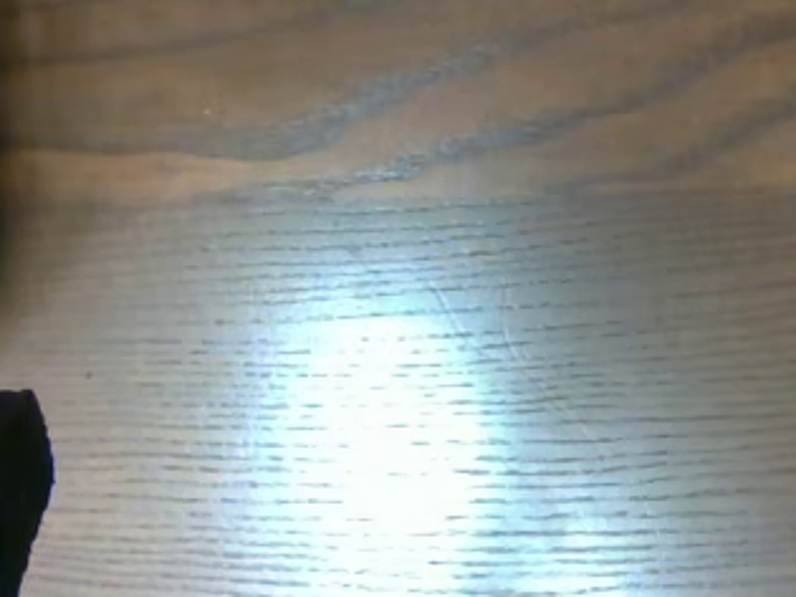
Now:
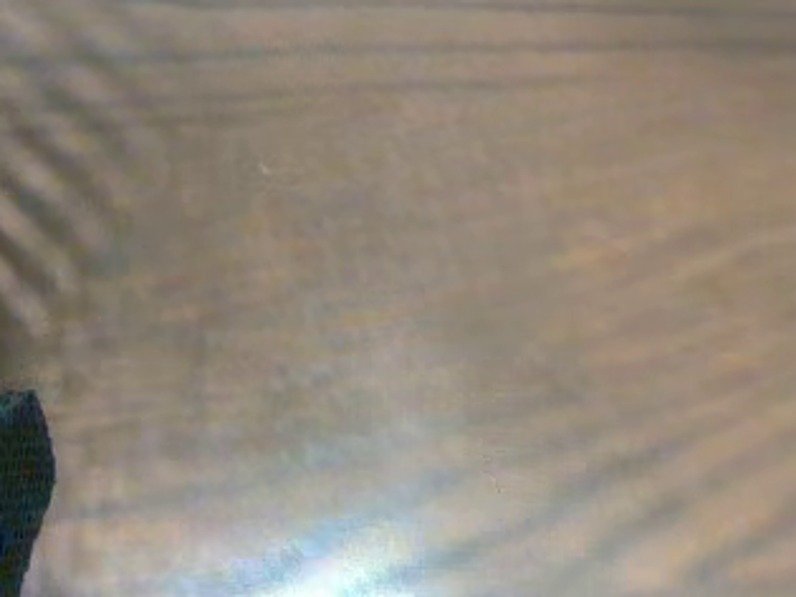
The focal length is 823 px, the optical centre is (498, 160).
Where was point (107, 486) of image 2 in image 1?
[118, 26]
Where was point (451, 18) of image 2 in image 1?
out of view
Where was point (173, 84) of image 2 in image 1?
out of view
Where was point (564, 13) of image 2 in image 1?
out of view
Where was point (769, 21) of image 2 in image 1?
out of view
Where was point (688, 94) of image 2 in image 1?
out of view
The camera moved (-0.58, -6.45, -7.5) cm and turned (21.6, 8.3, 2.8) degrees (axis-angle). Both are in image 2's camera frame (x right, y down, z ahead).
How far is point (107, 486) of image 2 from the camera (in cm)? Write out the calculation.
In image 1: (118, 26)
Lens distortion: small
Corrected for the turn = (118, 26) rotated by (-21.6, -8.3, -2.8) degrees = (-45, 367)
Disparity in x = -45 - 107 = -152 px
Pixels from centre = -45 - 498 = -543 px
Depth = (focal length * move right - pixels from centre * move ahead) / disparity = (823 * (-0.58) - (-543) * (-7.5)) / (-152) = (-477.34 - 4072.5) / (-152) = -4549.84 / (-152) = 29.9 cm
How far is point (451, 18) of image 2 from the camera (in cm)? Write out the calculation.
In image 1: out of view, so can't triangulate
Depth by eye ~ 33.4 cm
